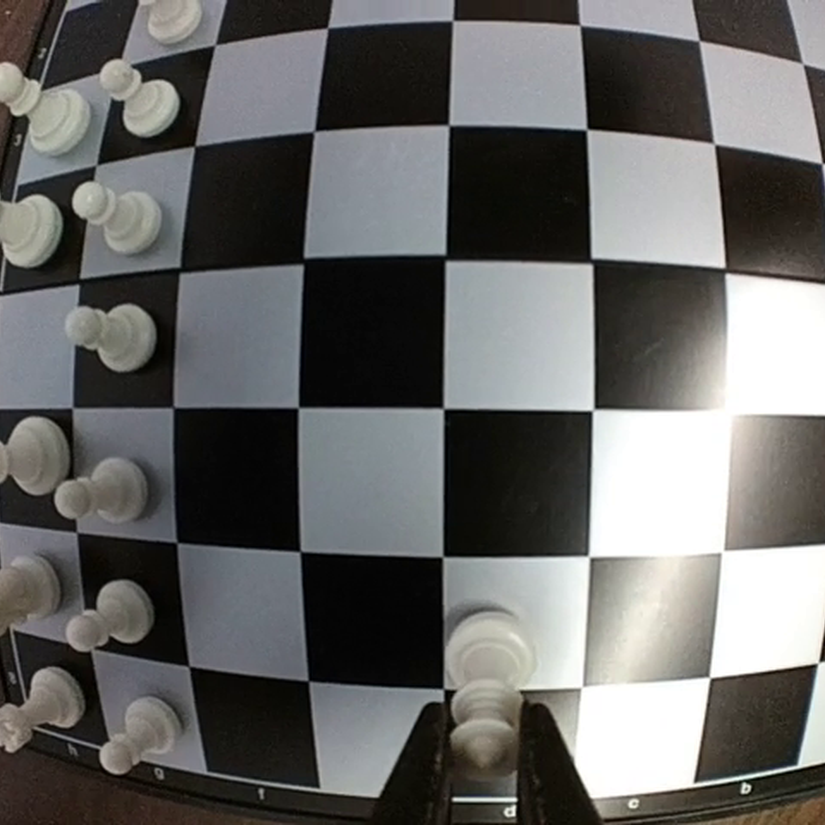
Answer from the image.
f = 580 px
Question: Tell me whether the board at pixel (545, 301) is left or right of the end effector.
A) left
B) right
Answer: B) right

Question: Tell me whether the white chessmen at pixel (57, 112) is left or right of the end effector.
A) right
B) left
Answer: B) left

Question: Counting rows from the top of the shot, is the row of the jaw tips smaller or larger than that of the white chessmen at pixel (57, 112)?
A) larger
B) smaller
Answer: A) larger

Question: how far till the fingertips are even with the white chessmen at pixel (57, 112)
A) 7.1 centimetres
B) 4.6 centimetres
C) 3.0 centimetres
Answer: A) 7.1 centimetres

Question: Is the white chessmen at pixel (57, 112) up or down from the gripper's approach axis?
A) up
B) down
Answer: A) up

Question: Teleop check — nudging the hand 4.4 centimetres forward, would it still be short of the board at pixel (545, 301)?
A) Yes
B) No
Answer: A) Yes

